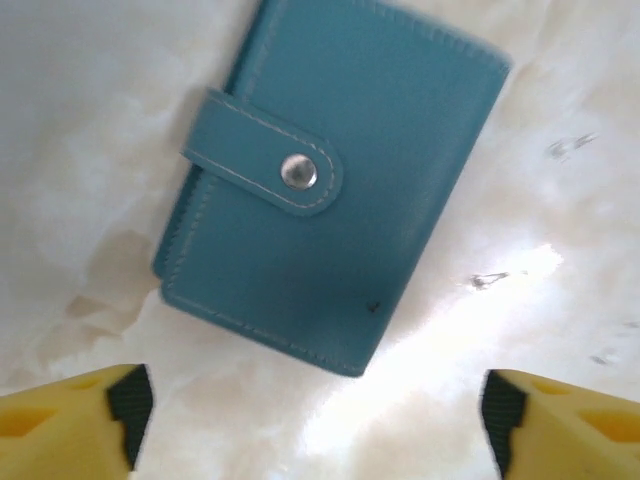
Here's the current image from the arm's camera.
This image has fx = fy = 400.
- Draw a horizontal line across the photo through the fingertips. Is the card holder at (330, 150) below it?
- no
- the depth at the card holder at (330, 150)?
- 10.8 centimetres
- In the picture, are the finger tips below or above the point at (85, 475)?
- above
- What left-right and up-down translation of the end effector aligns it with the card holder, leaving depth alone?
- 0.4 centimetres to the right and 4.7 centimetres up
